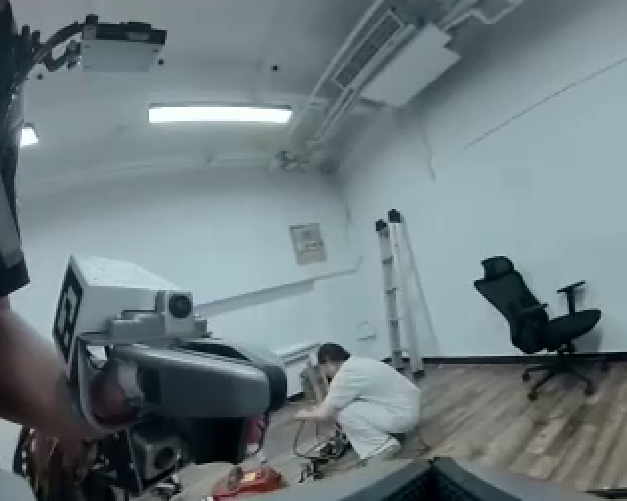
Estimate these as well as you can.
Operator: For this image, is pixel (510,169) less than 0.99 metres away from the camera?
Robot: nope
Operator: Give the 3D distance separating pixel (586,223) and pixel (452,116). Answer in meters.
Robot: 1.58
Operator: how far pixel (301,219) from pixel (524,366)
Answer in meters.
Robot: 3.20
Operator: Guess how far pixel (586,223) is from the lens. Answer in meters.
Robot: 1.54
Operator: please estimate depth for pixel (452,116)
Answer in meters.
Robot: 2.58
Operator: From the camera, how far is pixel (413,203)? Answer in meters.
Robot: 3.16
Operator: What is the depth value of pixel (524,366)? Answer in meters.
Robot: 1.97
